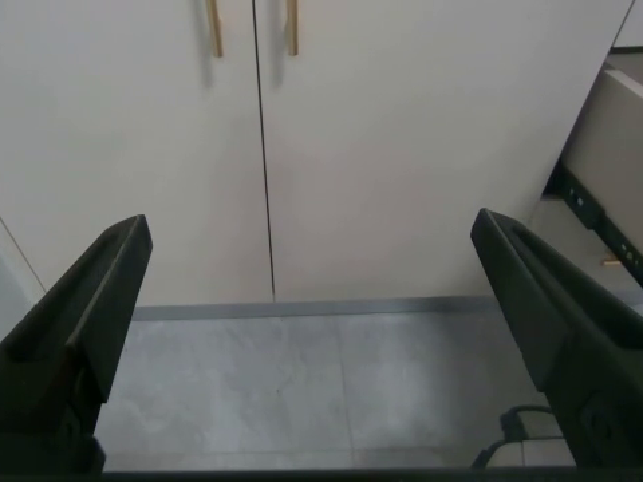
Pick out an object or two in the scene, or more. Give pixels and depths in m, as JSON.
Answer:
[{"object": "white cabinet doors", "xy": [417, 134], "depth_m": 0.604}]

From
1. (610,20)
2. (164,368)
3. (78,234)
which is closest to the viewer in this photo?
(610,20)

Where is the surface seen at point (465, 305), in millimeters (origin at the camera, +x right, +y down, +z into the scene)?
(312, 142, 977)

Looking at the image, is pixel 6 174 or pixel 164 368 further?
pixel 164 368

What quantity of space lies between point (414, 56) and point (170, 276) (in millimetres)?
527

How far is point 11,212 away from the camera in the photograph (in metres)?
0.618

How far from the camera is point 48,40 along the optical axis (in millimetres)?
463

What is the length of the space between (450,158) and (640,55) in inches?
9.89

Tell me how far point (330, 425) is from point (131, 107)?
614mm

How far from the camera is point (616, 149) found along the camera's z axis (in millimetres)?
570

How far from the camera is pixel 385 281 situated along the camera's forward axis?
2.704ft

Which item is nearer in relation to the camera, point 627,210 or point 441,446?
point 627,210

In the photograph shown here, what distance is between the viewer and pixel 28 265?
0.699 metres

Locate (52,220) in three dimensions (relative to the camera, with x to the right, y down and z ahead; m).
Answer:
(-0.420, -0.033, 0.638)

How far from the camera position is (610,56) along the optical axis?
1.886ft

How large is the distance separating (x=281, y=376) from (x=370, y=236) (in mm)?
338

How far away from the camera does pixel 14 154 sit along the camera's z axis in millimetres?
554

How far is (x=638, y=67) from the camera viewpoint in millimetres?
581
